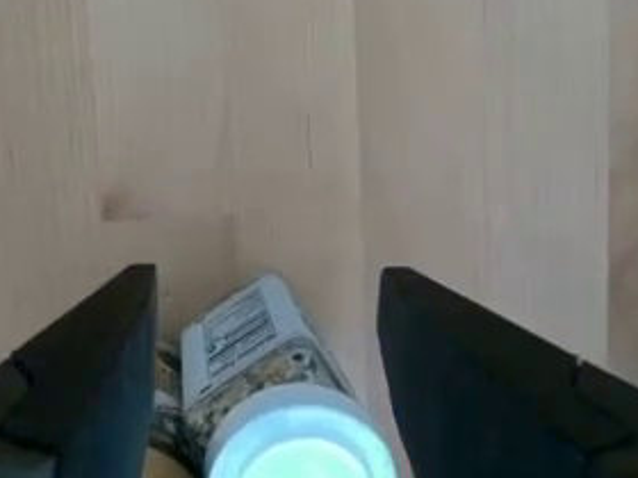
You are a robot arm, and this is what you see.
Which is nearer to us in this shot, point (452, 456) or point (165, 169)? point (452, 456)
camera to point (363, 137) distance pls roughly 27.2 cm
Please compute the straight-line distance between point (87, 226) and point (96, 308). roughly 18.3 cm
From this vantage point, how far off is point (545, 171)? roughly 28.7 cm
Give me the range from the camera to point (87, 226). roughly 26.0 cm
